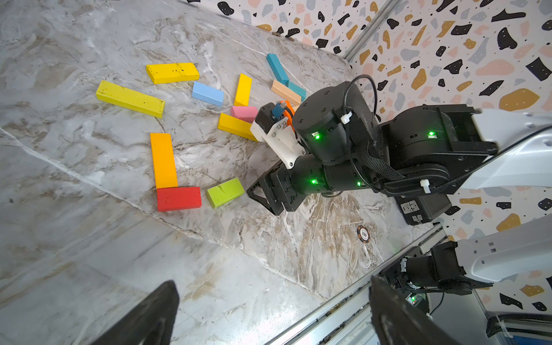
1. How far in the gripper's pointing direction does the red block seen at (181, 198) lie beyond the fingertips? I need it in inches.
7.4 in
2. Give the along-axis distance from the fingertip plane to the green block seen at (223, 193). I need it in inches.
8.7 in
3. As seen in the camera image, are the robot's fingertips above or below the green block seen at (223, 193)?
Below
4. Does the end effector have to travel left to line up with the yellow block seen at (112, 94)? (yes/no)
Yes
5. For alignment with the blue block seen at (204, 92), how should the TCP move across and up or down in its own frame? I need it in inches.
Left by 5.4 in / up by 2.3 in
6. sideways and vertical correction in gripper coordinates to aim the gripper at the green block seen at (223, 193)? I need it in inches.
Left by 3.3 in / down by 3.1 in
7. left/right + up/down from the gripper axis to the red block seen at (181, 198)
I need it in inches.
Left by 5.4 in / down by 2.6 in
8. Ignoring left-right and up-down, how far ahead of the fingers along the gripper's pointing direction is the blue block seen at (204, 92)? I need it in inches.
14.0 in
